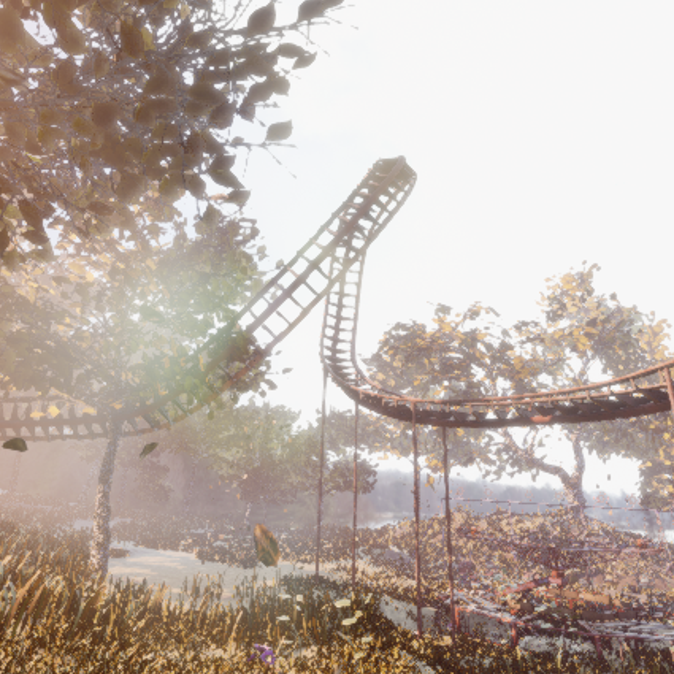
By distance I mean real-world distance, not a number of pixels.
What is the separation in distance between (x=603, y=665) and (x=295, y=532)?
48.7 m

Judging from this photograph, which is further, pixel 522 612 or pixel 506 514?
pixel 506 514

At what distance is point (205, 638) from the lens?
1560cm

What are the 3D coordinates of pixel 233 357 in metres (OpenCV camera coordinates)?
(-4.83, 0.83, 23.24)

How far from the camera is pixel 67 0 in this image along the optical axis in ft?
14.8

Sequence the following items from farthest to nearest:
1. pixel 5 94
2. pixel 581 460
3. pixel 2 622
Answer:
1. pixel 581 460
2. pixel 2 622
3. pixel 5 94

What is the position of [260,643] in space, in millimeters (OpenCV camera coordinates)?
(-2422, 9238, 16372)

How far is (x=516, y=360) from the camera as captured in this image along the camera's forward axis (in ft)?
195

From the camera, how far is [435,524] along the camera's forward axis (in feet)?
215

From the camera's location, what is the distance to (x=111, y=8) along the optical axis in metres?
5.51

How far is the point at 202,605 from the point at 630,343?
61366 mm

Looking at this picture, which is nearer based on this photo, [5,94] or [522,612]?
[5,94]

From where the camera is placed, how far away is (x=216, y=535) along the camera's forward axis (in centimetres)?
5458

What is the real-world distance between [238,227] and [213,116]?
2042 cm

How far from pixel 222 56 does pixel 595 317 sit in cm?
7215

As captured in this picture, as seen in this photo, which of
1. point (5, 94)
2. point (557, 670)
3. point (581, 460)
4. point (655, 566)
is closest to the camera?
point (5, 94)

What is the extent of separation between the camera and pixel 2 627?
10734mm

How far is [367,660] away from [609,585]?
4087 centimetres

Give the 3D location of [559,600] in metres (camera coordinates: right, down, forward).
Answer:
(12.00, 14.19, 30.28)

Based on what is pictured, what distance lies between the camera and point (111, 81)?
691 cm

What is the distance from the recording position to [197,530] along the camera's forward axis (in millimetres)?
61413

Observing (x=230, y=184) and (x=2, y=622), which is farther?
(x=2, y=622)

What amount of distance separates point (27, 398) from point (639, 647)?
3106cm
